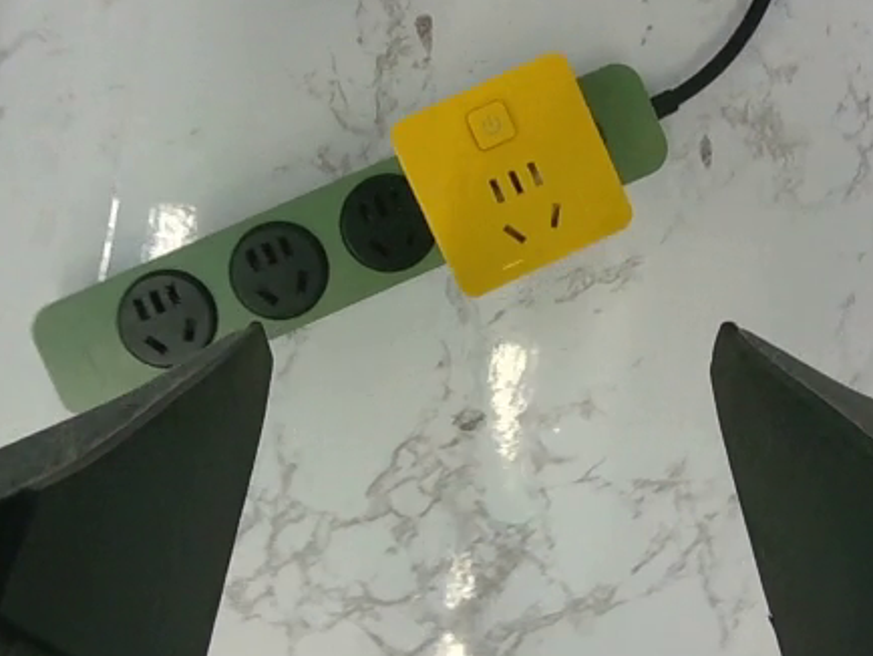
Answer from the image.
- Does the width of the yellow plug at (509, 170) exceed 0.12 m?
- No
